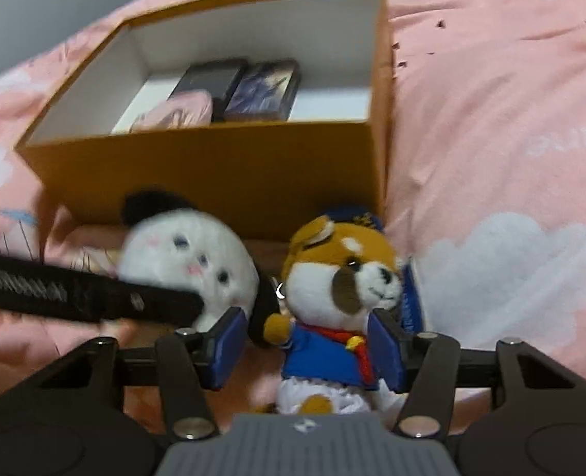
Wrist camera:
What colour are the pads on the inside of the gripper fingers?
The pads are blue.
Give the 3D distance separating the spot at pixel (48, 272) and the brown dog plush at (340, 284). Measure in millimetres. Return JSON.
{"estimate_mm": 123}
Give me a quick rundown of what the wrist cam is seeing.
Two plush toys sit on pink patterned fabric in front of an open box with a few small items inside. One toy is mostly white with black parts, the other is a brown and white dog in a blue outfit. The gripper's dark fingers with blue pads come in from the bottom, and a blurry dark bar crosses the left side.
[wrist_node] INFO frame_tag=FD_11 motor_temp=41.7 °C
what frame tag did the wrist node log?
The logged frame tag is FD_11.
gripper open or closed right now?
Open
